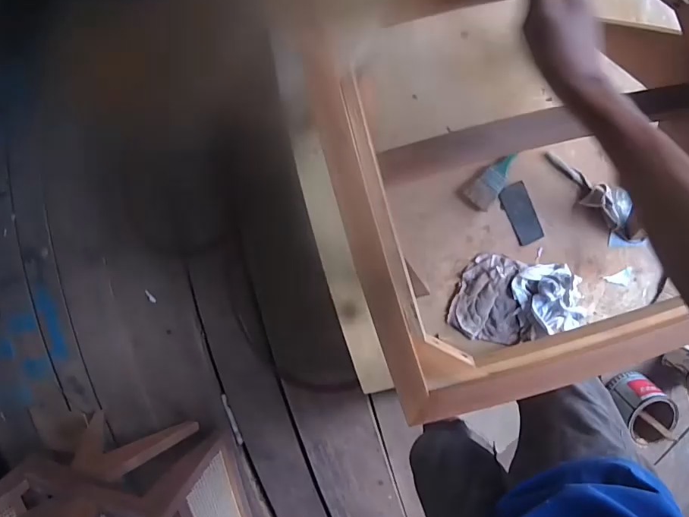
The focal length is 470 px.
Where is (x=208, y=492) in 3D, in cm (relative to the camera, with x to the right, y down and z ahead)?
(-48.6, 74.0, 134.8)

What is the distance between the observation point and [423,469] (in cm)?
83.6

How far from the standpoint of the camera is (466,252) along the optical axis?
2.924 feet

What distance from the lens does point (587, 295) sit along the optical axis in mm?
857

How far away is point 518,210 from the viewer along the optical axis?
86.4 centimetres

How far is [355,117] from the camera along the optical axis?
0.453 meters

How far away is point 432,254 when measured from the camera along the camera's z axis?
900 millimetres

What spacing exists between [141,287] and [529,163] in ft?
4.279

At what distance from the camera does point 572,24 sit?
1.110 ft

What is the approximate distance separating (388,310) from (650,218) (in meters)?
0.265

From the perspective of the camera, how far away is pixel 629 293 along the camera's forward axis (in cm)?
83.5

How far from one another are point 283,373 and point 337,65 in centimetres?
114.7

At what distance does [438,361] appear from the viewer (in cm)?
47.7

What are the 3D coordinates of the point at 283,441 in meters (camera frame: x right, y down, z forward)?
(-0.229, 0.608, 1.493)

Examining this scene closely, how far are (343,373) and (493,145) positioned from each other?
1045 millimetres

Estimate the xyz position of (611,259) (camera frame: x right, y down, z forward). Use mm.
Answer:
(538, 0, 836)
